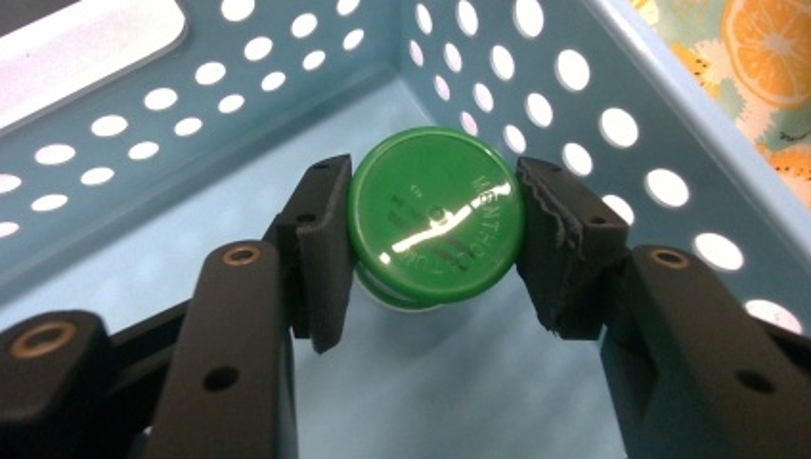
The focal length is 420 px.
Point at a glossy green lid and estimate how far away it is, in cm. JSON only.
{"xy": [435, 217], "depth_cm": 9.6}
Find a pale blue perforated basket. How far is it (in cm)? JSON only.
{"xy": [613, 87], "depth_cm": 7.9}
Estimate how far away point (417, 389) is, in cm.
13.3
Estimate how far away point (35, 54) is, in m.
0.085
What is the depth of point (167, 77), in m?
0.108
